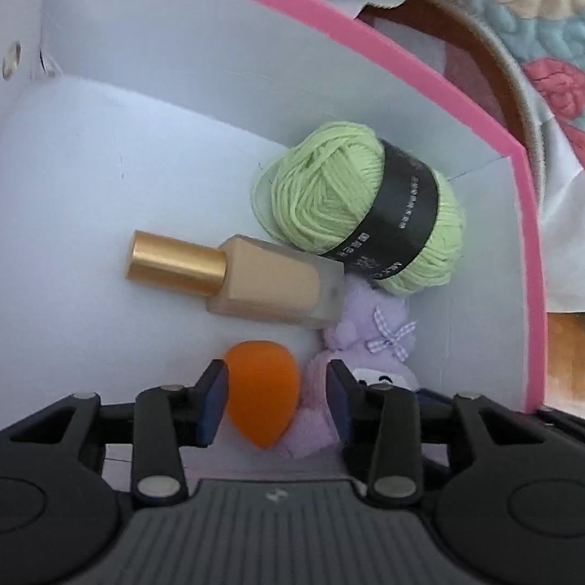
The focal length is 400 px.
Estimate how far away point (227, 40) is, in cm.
16.9
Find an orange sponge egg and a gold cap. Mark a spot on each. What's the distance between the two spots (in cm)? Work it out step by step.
Orange sponge egg: pixel (262, 370), depth ≈ 16.8 cm
Gold cap: pixel (160, 261), depth ≈ 17.5 cm
Difference across the image ≈ 6.5 cm
Depth difference = 17.5 − 16.8 = 0.7 cm
Distance = √(difference across the image² + depth difference²) = √(6.5² + 0.7²) = 6.5 cm
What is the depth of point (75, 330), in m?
0.172
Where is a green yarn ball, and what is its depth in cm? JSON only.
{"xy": [325, 183], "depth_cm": 19.3}
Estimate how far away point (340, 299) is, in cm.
21.4
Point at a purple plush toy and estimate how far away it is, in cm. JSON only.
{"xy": [373, 341], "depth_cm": 21.5}
